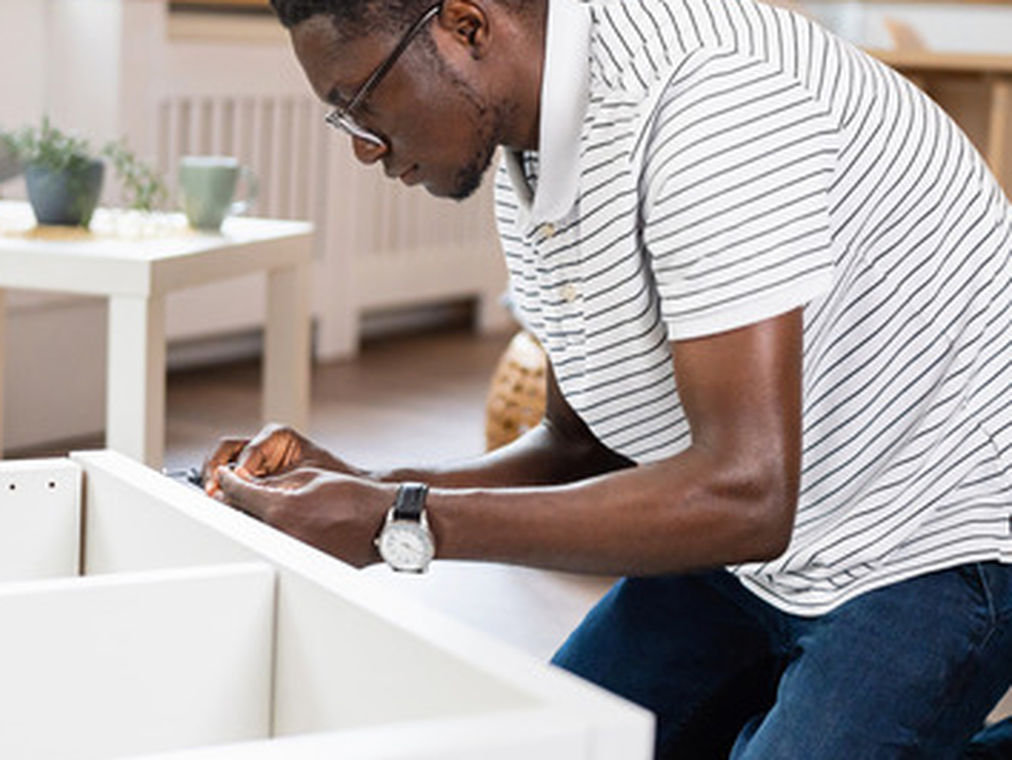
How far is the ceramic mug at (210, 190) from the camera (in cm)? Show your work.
Endpoints: (215, 155), (215, 233)
Actual size ≈ 11.0 cm
Size in the image = 233 - 155 = 78 px
Focal length ≈ 2080 px
Depth = focal length * actual size / size in the image = 2080 * 11.0 / 78 = 293.3 cm
